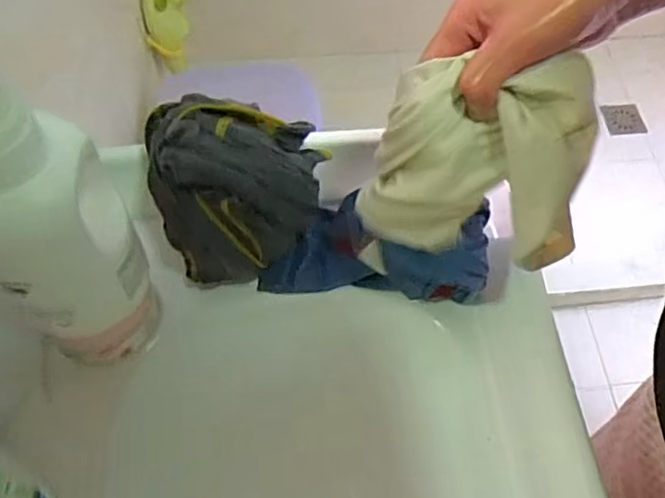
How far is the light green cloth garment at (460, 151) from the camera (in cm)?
40.0
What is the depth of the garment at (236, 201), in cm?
52.0
